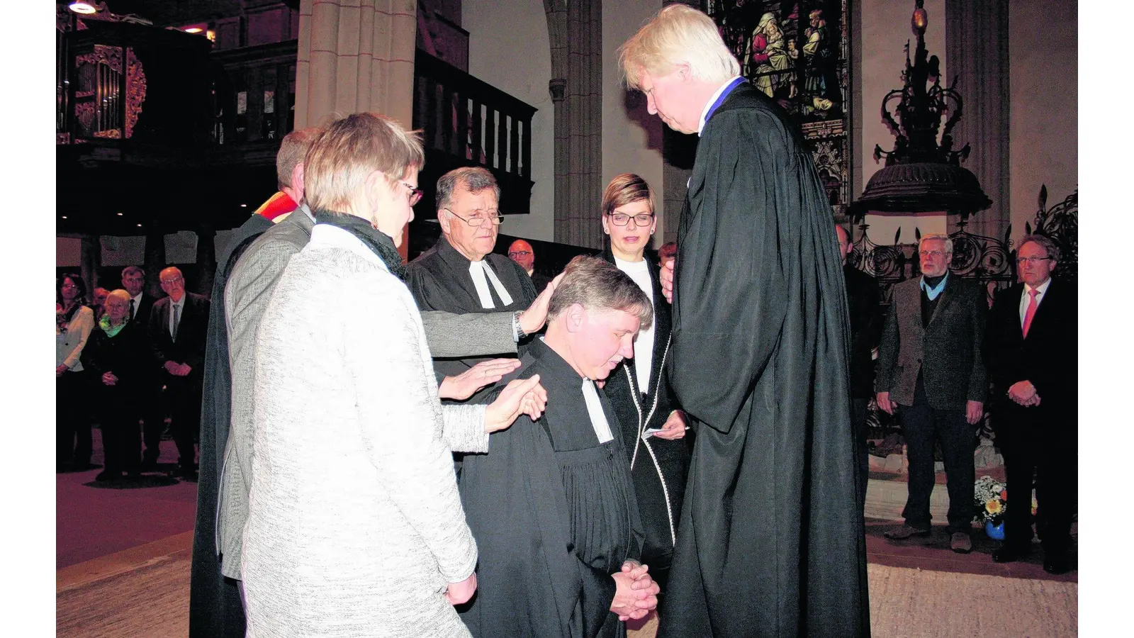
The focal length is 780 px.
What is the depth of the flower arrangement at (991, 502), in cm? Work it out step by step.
Edge pixels: (985, 475), (985, 523)
Actual size ≈ 31.5 cm
Size in the image = 523 - 475 = 48 px
Depth = focal length · actual size / size in the image = 780 · 31.5 / 48 = 511.9 cm
